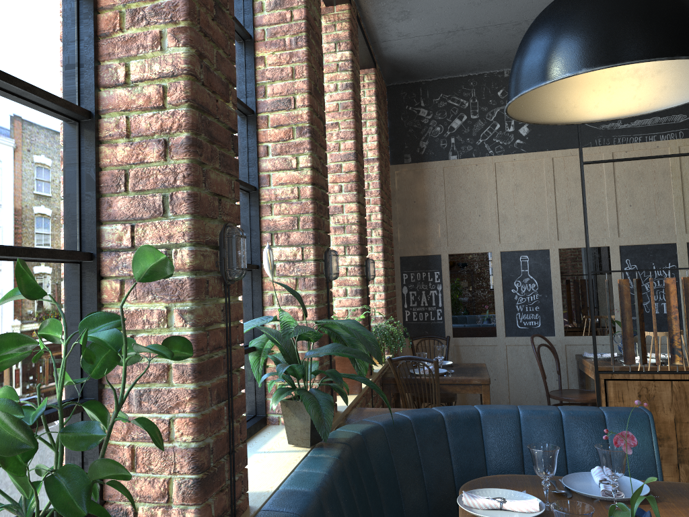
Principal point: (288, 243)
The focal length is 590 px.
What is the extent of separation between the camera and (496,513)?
1.88 metres

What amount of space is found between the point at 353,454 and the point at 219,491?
881 millimetres

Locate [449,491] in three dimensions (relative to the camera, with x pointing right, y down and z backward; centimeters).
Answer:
(69, 106, -253)

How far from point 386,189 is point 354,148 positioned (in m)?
1.62

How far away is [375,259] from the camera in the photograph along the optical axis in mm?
4880

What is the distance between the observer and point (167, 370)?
135 centimetres

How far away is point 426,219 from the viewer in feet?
18.3

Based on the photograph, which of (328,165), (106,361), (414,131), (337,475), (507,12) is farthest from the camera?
(414,131)

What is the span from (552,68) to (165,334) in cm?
110

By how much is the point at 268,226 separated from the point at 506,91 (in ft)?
12.4

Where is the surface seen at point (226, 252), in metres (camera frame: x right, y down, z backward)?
(-0.15, 0.02, -1.47)

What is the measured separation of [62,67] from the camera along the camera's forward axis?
1388 millimetres

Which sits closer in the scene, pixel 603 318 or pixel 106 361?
pixel 106 361

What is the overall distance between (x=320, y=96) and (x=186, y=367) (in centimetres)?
177

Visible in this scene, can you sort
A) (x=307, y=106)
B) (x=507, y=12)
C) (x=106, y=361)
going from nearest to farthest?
1. (x=106, y=361)
2. (x=307, y=106)
3. (x=507, y=12)

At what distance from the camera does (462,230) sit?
5.47 metres

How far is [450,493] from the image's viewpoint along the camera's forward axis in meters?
2.53

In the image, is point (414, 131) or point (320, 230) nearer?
point (320, 230)

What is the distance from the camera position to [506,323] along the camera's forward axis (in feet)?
17.5

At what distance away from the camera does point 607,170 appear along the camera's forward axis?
203 inches

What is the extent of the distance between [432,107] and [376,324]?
7.21ft

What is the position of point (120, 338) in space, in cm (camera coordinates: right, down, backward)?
(-29, 16, -102)

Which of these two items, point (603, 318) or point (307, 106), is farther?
point (603, 318)
